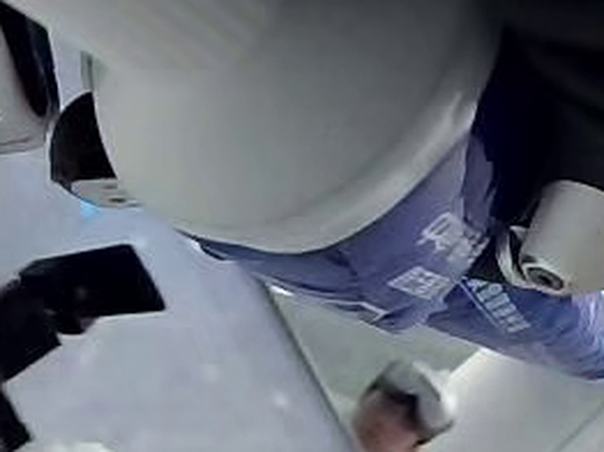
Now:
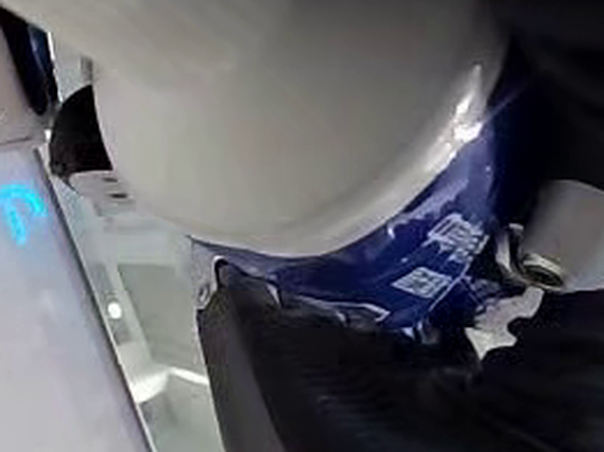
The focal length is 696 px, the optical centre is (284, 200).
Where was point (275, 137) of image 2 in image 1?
moved
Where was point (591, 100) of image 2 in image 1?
on the gripper
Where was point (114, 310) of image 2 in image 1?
hidden
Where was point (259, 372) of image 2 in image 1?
moved
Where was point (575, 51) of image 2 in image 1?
on the gripper
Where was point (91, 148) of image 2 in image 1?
on the gripper
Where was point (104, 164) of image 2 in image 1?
on the gripper
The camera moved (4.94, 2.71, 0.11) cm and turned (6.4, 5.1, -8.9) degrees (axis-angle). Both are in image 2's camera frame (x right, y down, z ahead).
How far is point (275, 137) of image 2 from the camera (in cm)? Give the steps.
In image 1: it moved, so can't triangulate
Depth ≈ 7.9 cm
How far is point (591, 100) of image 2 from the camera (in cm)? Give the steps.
In image 1: it moves with the camera, so can't triangulate
Depth ≈ 7.4 cm
